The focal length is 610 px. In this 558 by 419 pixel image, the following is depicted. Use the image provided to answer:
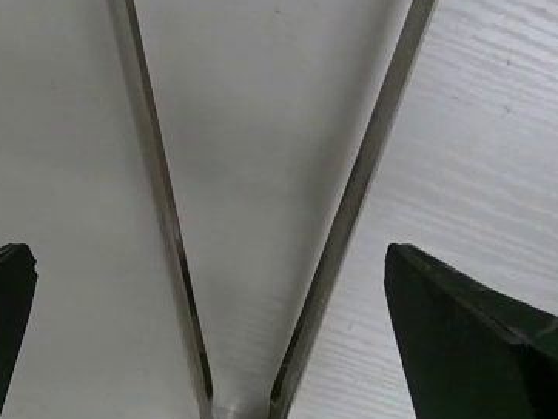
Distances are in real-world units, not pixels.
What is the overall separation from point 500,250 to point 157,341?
114mm

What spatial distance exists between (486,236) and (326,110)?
0.06 m

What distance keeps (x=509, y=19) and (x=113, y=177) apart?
0.13 m

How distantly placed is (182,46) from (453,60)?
8.0cm

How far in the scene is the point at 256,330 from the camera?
20.1cm

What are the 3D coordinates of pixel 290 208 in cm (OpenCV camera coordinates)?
(0.3, 0.0, 19.0)

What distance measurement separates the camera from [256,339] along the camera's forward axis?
20.2cm

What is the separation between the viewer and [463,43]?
17.7cm

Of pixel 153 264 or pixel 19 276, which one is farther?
pixel 153 264

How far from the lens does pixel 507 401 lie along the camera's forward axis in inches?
3.49

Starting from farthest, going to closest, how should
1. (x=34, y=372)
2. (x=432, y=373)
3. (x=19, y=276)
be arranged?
(x=34, y=372)
(x=19, y=276)
(x=432, y=373)

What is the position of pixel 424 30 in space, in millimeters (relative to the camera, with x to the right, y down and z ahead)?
(42, -52, 176)

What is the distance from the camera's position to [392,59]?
0.18m

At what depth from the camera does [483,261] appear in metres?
0.19

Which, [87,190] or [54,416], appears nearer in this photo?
[87,190]

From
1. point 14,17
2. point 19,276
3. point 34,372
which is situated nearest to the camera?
point 19,276

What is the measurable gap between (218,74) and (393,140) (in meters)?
0.06

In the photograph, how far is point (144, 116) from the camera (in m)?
0.18

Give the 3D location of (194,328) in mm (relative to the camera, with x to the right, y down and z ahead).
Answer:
(-28, 40, 202)

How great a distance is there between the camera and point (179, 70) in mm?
180

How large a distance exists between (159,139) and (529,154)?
4.39 inches

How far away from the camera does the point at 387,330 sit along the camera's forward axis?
20.0cm

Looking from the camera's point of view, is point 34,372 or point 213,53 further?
point 34,372
